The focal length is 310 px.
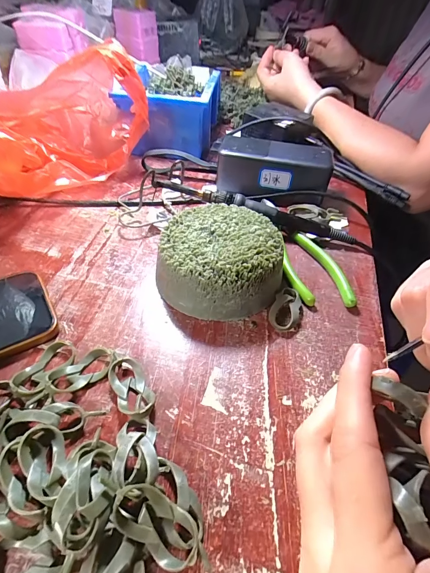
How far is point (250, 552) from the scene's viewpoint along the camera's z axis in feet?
0.490

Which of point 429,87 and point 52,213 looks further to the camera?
point 429,87

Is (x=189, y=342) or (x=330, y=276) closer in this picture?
(x=189, y=342)

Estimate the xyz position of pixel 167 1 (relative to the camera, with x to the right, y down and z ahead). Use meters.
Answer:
(-0.109, -0.648, 0.722)

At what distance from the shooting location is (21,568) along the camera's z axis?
142 mm

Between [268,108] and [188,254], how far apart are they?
1.100 feet

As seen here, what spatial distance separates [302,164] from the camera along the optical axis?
13.53 inches

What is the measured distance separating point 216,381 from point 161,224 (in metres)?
0.180

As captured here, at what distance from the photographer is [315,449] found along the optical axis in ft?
0.387

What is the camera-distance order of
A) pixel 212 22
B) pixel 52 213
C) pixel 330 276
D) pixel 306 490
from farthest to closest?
1. pixel 212 22
2. pixel 52 213
3. pixel 330 276
4. pixel 306 490

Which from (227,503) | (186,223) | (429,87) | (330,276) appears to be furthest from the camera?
(429,87)

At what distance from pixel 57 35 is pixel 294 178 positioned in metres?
0.397

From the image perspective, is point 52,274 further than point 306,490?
Yes

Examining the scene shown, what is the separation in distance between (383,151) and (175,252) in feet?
1.090

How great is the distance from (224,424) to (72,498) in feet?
0.294

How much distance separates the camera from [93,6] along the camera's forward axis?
592 mm

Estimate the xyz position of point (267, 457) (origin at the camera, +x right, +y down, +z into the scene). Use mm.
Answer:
(31, 101, 181)

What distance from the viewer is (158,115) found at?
39.2cm

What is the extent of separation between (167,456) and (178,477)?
1.7 cm

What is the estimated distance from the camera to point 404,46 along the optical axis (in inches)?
20.68

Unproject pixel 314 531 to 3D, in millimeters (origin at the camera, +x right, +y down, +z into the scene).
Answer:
(34, 83, 103)

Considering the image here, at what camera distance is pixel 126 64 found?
0.323 m

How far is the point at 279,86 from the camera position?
1.664 ft
